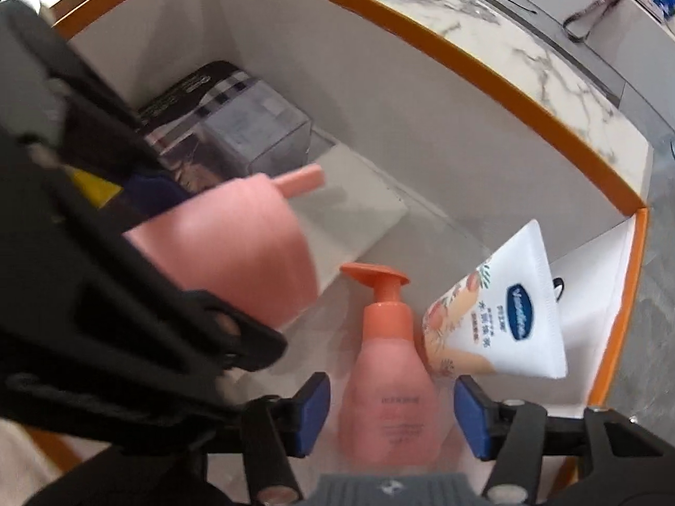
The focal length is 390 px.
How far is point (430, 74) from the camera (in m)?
0.166
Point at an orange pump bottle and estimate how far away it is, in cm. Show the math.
Location: (389, 372)
Edge pixels: (389, 267), (389, 465)
Apparent size = 465 - 267 = 198 px
Actual size ≈ 9.7 cm
Depth = focal length · actual size / apparent size = 390 · 9.7 / 198 = 19.1 cm
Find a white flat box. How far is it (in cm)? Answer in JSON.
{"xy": [347, 211], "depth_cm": 20.5}
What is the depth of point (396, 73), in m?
0.175
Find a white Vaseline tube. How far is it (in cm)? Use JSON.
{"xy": [509, 315], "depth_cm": 14.5}
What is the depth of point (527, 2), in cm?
115.2
